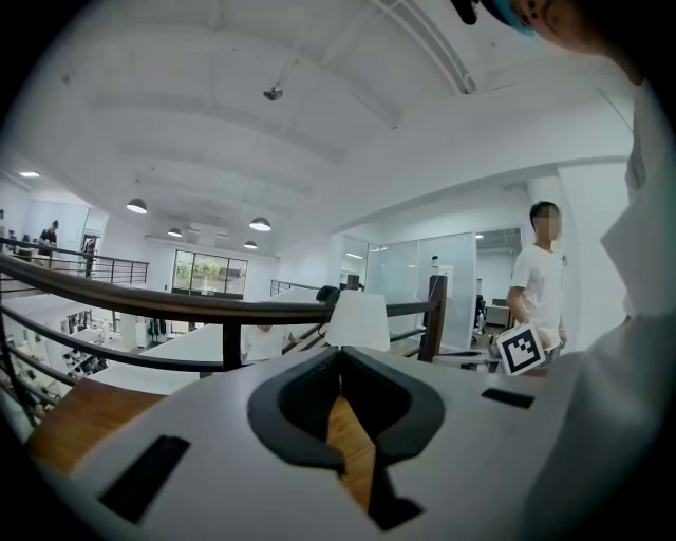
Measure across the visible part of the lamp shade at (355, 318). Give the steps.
True size ≈ 17.5 cm
Edge pixels: (332, 316), (386, 322)
Size in the image = √((386 − 332)² + (322 − 316)²) = 54 px
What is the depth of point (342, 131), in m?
2.262
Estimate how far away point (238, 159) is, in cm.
282.2
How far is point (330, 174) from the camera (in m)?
3.375
